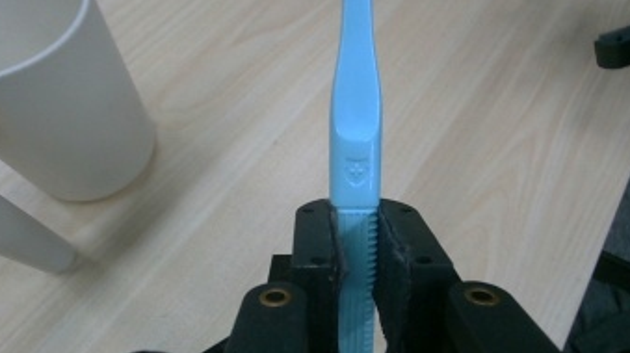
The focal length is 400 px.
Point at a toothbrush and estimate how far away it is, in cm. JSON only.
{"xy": [355, 110], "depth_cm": 8.7}
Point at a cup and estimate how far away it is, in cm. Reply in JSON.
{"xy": [32, 93], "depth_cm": 14.2}
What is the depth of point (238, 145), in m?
0.24
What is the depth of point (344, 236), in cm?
9.4
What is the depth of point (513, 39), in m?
0.30
